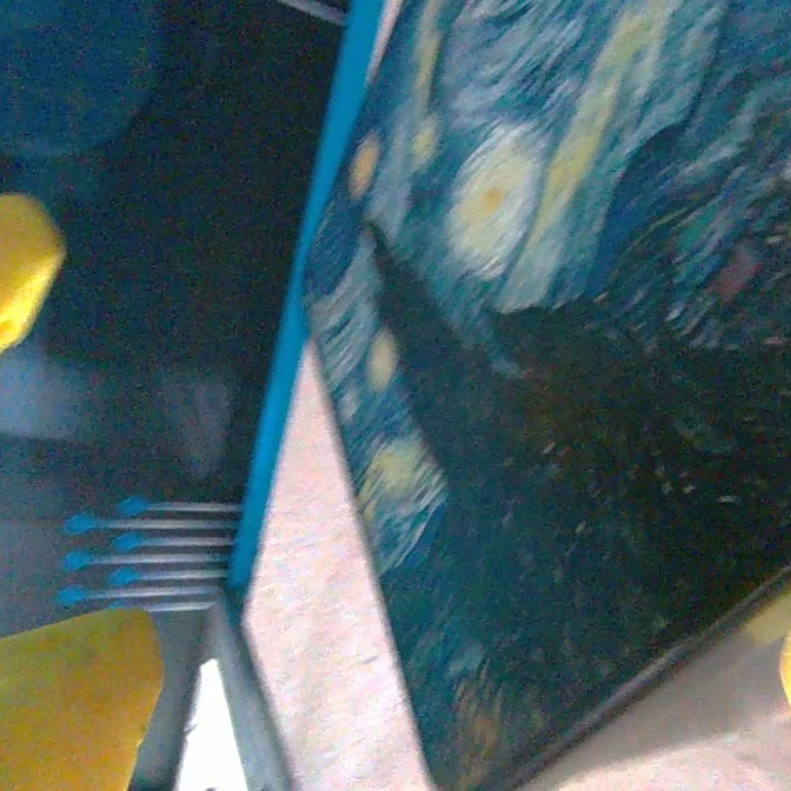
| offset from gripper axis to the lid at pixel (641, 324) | Right 25 mm, up 40 mm. |
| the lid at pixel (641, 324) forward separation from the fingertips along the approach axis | 21 mm. |
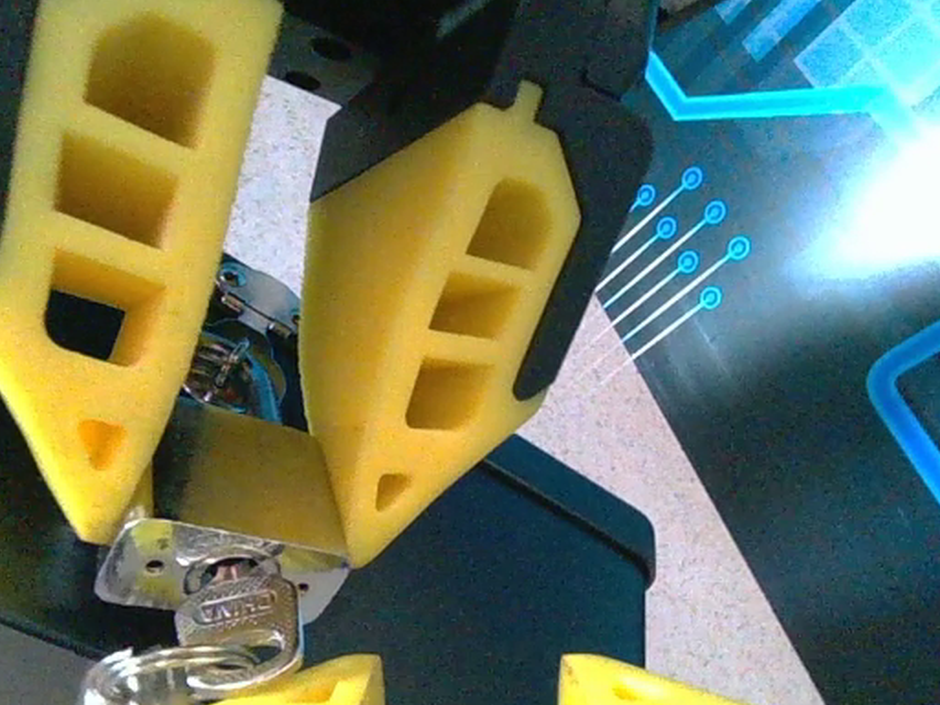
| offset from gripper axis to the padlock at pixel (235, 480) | Left 31 mm, up 24 mm. |
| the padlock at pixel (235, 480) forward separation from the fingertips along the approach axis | 13 mm. |
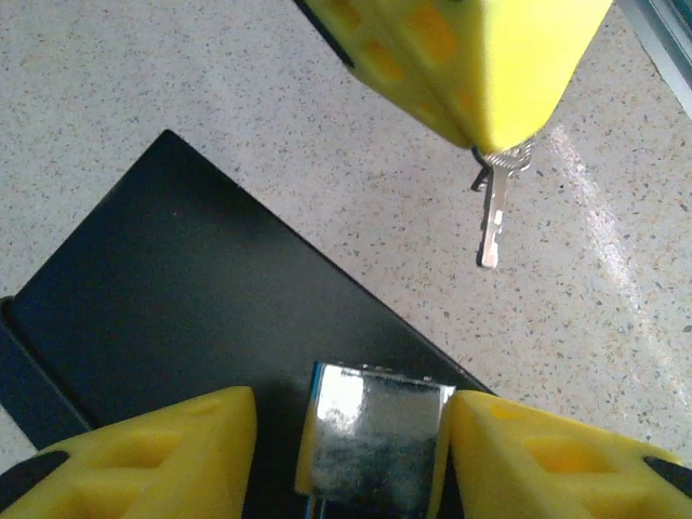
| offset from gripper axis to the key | Right 29 mm, up 40 mm. |
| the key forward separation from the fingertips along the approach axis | 14 mm. |
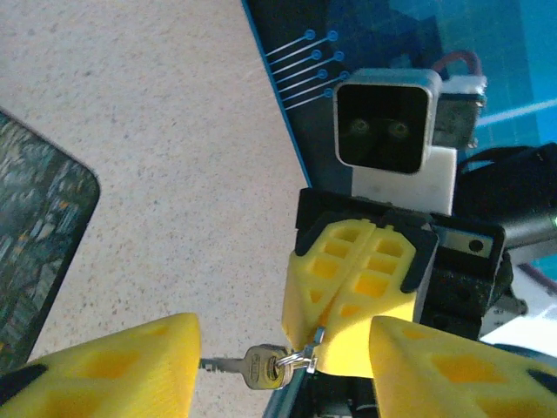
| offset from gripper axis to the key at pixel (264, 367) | Left 6 mm, down 25 mm. |
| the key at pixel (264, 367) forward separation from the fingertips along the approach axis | 8 mm. |
